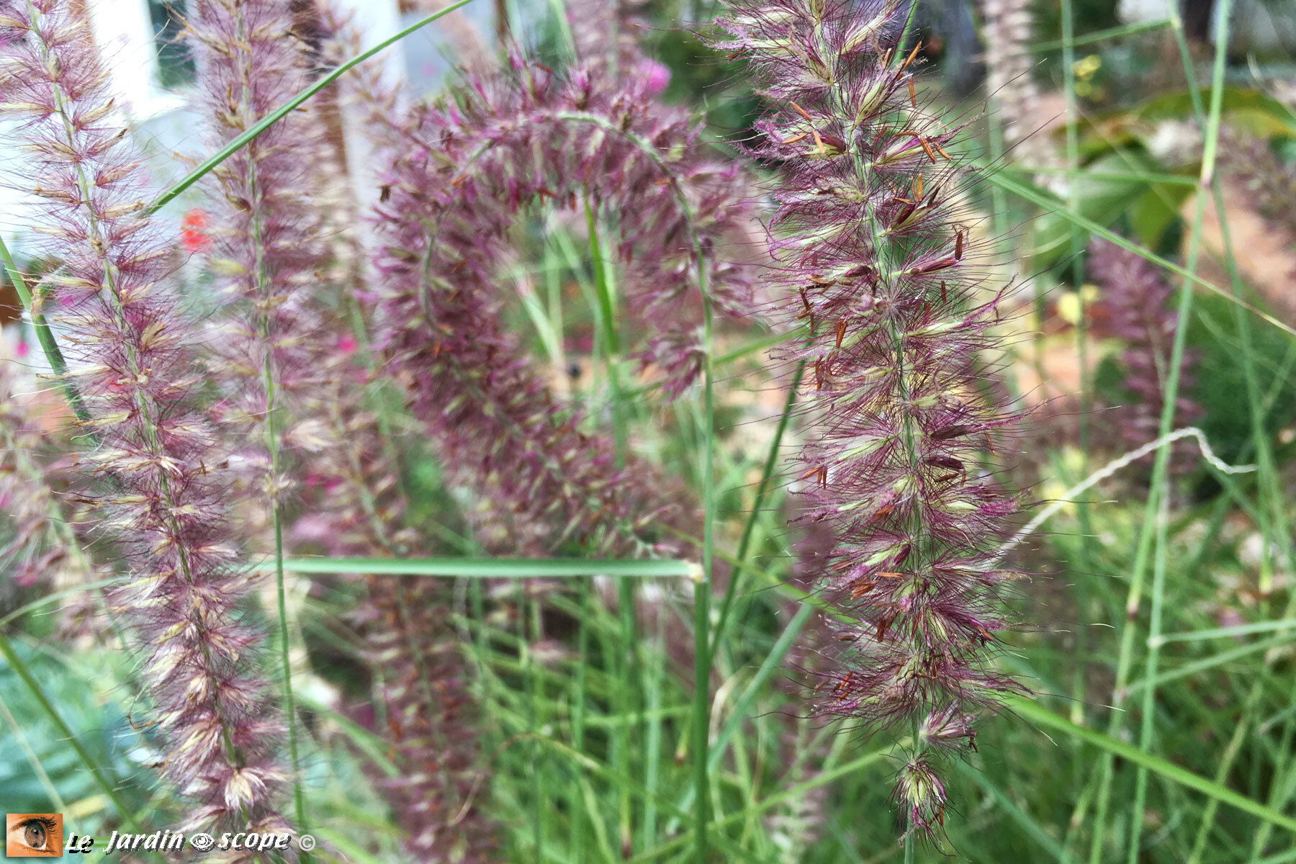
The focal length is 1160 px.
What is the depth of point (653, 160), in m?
0.28
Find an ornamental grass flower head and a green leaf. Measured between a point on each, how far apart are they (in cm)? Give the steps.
Ornamental grass flower head: pixel (466, 280), depth ≈ 30.0 cm
Green leaf: pixel (490, 567), depth ≈ 24.7 cm
Gap across the image ≈ 6.9 cm
Depth gap = 30.0 - 24.7 = 5.3 cm
Straight-line distance = sqrt(gap across the image^2 + depth gap^2) = sqrt(6.9^2 + 5.3^2) = 8.7 cm
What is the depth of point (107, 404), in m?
0.23
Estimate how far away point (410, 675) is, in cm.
33.8
